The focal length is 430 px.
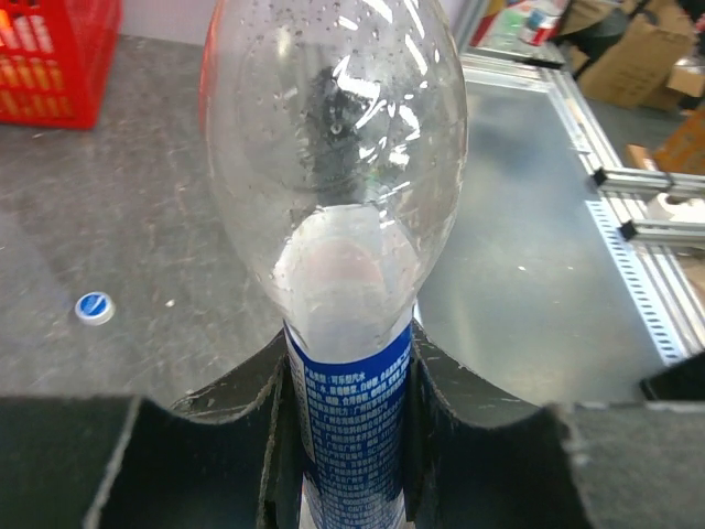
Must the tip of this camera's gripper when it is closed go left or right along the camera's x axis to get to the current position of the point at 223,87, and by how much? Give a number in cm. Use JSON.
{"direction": "left", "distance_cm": 2.6}

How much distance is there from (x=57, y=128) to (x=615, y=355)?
767mm

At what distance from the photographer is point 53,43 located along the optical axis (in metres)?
0.43

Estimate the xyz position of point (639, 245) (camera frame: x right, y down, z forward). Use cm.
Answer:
(44.8, -3.3, 68.4)

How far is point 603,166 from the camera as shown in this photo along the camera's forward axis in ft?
2.40

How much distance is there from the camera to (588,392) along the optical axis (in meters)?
0.52

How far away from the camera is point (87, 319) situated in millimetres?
415

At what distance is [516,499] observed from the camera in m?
0.03

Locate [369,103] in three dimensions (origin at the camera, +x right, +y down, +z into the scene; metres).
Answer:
(0.002, -0.031, 0.083)

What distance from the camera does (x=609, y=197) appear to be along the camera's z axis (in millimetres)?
730

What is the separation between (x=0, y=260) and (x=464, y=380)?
0.52 metres

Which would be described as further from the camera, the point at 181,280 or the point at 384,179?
the point at 181,280

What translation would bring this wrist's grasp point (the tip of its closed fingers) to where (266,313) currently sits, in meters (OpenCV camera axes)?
(-0.100, 0.033, 0.326)

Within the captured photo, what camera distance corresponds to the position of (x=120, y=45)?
2.108 feet

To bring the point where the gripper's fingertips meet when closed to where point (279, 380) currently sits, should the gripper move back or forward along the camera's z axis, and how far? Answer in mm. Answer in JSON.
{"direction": "back", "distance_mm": 56}

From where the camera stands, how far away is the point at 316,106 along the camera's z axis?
0.270ft

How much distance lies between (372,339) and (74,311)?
443 millimetres

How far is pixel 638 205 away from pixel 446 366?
0.80 metres

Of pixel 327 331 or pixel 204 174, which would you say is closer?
pixel 327 331

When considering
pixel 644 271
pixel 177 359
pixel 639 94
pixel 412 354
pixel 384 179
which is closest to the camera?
pixel 384 179

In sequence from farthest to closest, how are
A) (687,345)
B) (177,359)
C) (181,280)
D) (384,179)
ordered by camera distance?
(687,345), (181,280), (177,359), (384,179)

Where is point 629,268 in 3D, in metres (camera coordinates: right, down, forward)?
(0.411, 0.004, 0.651)

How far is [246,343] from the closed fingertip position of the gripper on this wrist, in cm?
33.0

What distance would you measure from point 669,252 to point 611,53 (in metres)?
2.08

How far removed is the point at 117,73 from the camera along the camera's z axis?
2.008 ft

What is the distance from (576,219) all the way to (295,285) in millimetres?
694

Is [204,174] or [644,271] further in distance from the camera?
[644,271]
